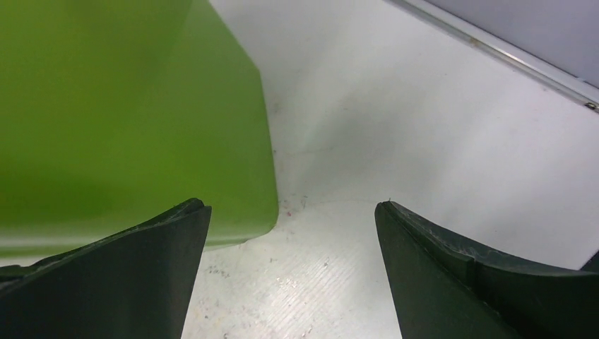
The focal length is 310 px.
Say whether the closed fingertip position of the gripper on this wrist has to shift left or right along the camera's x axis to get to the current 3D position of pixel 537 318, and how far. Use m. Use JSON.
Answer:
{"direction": "right", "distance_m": 0.046}

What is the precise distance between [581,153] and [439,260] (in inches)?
11.01

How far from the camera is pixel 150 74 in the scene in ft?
0.602

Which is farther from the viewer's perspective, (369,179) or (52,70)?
(369,179)

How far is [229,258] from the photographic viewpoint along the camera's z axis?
1.152 ft

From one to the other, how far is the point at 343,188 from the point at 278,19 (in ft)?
0.826

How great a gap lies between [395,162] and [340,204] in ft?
0.236

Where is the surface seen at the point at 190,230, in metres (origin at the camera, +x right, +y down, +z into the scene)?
(-0.044, 0.025, 0.125)

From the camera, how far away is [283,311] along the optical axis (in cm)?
31.7

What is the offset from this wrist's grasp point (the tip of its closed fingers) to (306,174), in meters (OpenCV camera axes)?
(0.014, -0.012, 0.196)

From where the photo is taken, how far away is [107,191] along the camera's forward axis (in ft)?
0.450

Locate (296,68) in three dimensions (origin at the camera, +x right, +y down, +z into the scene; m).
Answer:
(-0.001, -0.126, 0.385)

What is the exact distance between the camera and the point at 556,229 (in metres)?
0.259

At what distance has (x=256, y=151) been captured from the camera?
0.319 metres

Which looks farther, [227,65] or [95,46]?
[227,65]

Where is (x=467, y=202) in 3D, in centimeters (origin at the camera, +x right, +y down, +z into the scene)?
(16.1, 3.1, 28.6)

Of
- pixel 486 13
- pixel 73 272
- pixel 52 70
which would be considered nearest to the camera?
pixel 73 272

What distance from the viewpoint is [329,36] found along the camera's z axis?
38.1 centimetres

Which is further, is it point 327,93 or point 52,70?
point 327,93

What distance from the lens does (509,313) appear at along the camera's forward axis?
0.058 m

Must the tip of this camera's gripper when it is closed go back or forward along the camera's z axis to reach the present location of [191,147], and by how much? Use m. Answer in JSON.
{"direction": "forward", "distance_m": 0.057}

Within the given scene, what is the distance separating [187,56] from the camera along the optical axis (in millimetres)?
229

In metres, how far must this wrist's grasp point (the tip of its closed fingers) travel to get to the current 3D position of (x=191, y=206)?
0.046

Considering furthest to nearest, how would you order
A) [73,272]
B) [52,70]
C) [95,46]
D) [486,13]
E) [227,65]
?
[486,13]
[227,65]
[95,46]
[52,70]
[73,272]

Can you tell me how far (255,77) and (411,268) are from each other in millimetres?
319

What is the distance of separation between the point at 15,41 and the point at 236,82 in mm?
205

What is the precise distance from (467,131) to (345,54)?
0.164 meters
